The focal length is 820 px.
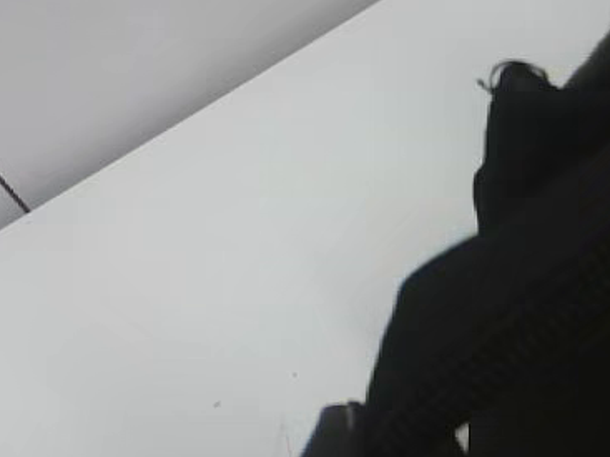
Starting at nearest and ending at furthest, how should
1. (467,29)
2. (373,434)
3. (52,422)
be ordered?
(373,434)
(52,422)
(467,29)

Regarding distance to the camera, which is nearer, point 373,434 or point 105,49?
point 373,434

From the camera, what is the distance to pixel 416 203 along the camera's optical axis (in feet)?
1.213

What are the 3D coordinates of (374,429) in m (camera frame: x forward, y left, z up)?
(0.100, -0.009, -0.025)

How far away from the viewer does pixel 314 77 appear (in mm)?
445

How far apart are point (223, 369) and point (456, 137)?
6.12 inches

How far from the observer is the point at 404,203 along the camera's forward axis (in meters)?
0.372

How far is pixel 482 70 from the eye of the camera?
41.4 cm

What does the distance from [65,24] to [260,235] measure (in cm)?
13.6

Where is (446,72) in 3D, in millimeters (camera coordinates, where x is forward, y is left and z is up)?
(421, -73, 81)

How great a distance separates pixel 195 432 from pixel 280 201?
12.0cm

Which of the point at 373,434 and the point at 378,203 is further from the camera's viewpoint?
the point at 378,203

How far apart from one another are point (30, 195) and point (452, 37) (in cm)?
23.9

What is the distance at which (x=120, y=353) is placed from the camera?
0.361 metres

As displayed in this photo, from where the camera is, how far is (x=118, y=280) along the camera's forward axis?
1.277ft

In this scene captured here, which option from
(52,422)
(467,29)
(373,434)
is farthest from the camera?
(467,29)

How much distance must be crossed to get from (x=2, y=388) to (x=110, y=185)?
0.117 metres

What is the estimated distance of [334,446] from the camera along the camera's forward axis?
10.1 centimetres

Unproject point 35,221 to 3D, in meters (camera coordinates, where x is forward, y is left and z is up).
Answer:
(0.427, 0.135, 0.003)

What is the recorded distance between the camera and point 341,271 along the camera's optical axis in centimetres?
35.7

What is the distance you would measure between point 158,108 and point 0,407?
0.179 m

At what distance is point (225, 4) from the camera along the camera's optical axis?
439mm
